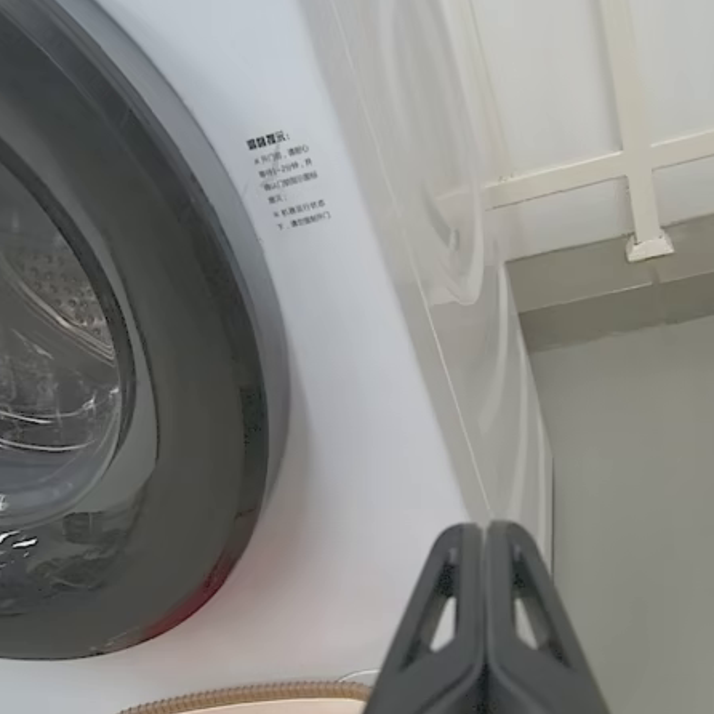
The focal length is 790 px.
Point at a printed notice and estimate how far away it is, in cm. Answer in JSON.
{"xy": [285, 168], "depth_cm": 39.5}
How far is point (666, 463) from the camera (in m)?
0.922
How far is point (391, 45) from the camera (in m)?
0.508
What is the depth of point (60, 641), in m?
0.550
